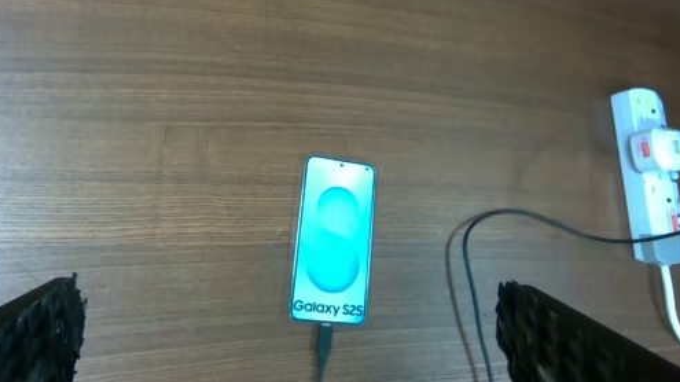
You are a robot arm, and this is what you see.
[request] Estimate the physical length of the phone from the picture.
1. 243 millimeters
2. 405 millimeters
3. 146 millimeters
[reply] 3
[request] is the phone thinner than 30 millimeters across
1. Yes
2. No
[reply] 2
